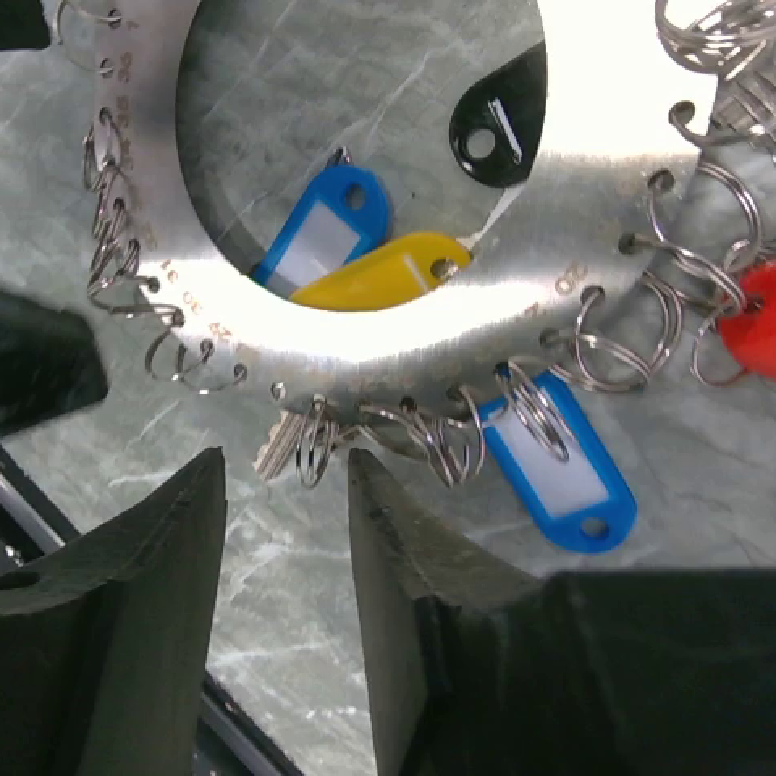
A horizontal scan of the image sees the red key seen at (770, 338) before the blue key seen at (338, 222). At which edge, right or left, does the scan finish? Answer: left
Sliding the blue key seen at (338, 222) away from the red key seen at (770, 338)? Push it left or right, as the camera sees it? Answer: left
